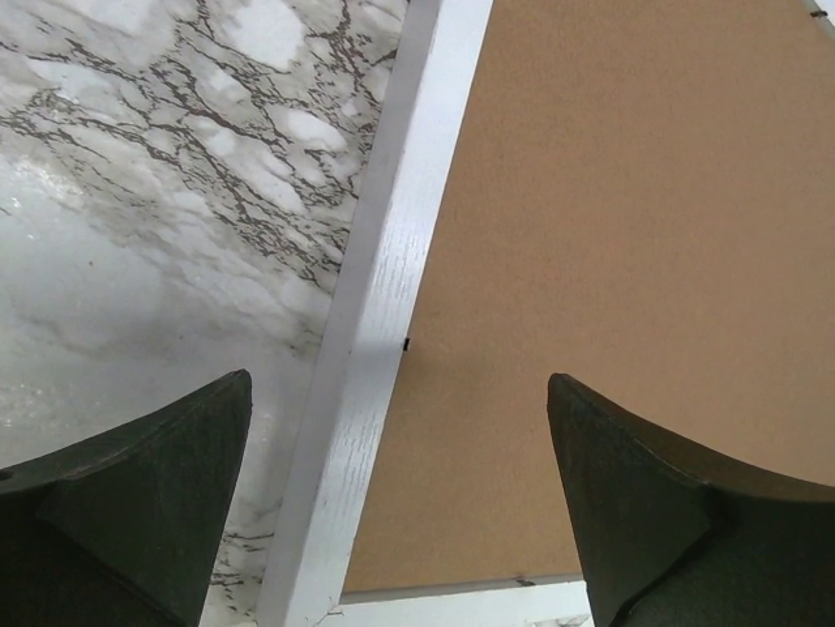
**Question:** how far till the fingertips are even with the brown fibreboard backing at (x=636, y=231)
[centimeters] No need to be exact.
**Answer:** 9 cm

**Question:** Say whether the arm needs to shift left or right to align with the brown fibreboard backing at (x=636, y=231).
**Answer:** Right

